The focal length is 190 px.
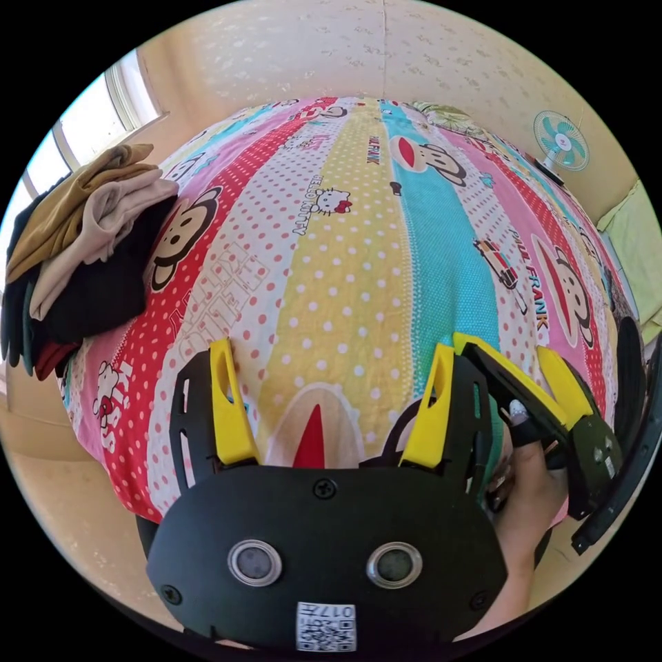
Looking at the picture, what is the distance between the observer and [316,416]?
0.112 metres

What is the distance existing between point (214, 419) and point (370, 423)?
0.281 ft

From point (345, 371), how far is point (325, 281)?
6.8cm

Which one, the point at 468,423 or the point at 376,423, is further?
the point at 376,423

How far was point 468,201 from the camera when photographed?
0.198 m

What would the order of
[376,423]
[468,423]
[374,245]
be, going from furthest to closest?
1. [374,245]
2. [376,423]
3. [468,423]

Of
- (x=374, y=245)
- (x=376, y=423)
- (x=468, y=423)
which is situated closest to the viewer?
(x=468, y=423)

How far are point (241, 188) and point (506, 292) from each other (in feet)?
1.103

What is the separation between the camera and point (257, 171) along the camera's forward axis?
0.674ft

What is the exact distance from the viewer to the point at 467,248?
0.161 meters

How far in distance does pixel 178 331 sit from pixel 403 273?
194 mm

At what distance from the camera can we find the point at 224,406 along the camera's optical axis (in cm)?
7.3

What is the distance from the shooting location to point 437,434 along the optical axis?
64 mm

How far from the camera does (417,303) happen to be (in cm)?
13.8

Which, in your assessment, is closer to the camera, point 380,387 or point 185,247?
point 380,387

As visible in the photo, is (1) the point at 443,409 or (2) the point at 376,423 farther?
(2) the point at 376,423

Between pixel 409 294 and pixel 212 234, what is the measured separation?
20.7cm

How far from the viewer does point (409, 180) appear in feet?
0.653

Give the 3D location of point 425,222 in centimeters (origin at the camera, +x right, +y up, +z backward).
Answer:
(9.3, 12.1, -16.8)

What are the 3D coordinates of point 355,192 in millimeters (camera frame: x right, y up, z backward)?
(23, 165, -181)

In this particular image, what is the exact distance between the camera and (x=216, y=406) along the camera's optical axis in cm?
7.2

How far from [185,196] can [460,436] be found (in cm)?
44.1

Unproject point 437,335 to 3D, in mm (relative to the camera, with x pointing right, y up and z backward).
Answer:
(74, 2, -130)
